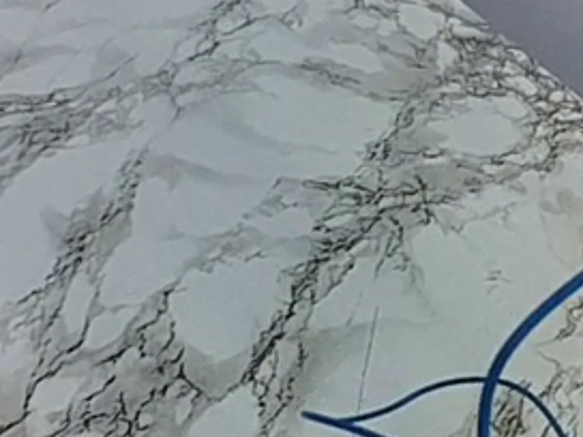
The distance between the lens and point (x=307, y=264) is 351 mm.
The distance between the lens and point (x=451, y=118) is 475 mm.
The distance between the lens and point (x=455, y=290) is 373 mm.
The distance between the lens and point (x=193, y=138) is 380 mm.
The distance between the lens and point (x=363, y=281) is 356 mm.
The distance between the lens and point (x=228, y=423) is 284 mm.
